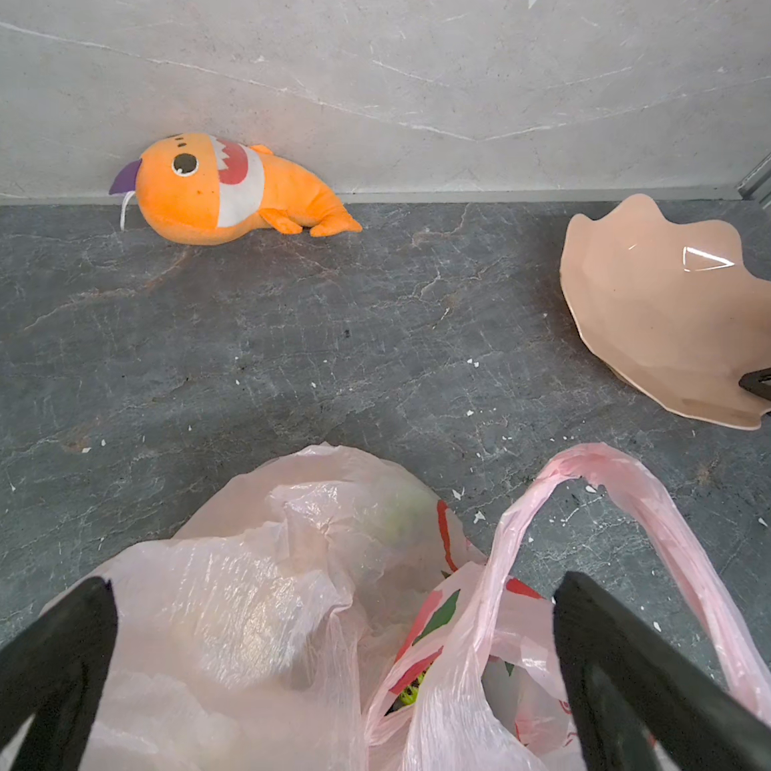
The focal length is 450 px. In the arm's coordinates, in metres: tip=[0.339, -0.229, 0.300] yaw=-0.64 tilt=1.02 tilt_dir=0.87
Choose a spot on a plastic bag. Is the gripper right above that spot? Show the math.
Plastic bag: pixel (320, 585)
Spot straight below the gripper: (305, 631)
Error right in the picture ≈ 0.007 m
Error up in the picture ≈ 0.020 m
Picture right, in the arm's axes = (cos(yaw), sin(yaw)) = (cos(-0.64), sin(-0.64)) = (0.802, -0.597)
Picture up, in the arm's axes = (-sin(yaw), cos(yaw)) = (0.597, 0.802)
Move = error right · picture right + error up · picture up = 0.007 · (0.802, -0.597) + 0.020 · (0.597, 0.802) = (0.018, 0.012) m
New position = tip + move = (0.339, -0.229) + (0.018, 0.012) = (0.357, -0.217) m
Length of the move = √(0.018² + 0.012²) = 0.022 m
Lined up (within 0.02 m)? 0.022 ≥ 0.02, so no
